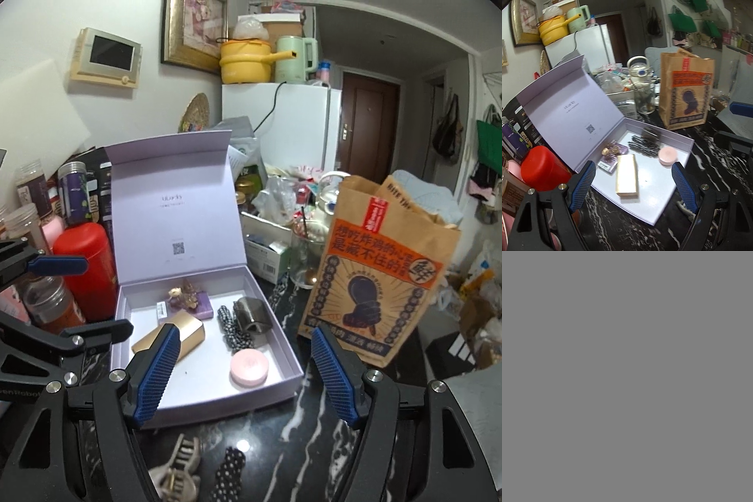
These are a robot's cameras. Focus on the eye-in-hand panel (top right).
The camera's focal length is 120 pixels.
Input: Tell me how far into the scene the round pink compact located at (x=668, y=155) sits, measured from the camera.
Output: The round pink compact located at (x=668, y=155) has a depth from the camera of 0.285 meters.
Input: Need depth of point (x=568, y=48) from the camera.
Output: The distance from the camera to point (x=568, y=48) is 0.680 meters.
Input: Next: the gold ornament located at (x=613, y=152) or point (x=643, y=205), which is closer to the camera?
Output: Checking the gold ornament located at (x=613, y=152) against point (x=643, y=205), the one with less depth is point (x=643, y=205).
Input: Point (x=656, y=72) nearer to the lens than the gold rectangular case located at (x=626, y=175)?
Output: no
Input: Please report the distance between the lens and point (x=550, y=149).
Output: As far as I can tell, point (x=550, y=149) is 0.255 meters from the camera.
